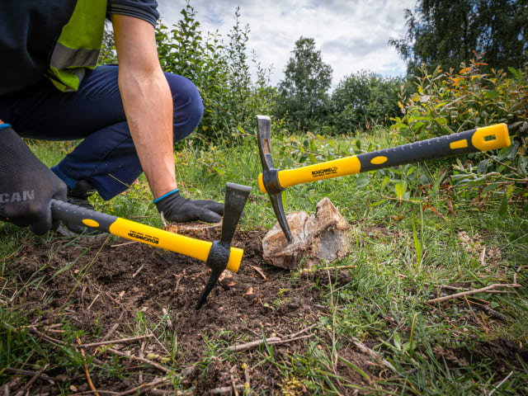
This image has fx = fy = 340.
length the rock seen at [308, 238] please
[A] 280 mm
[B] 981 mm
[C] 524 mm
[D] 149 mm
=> D
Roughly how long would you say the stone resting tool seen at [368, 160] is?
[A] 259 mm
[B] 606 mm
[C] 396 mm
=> C
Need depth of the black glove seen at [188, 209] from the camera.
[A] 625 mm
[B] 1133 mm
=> A
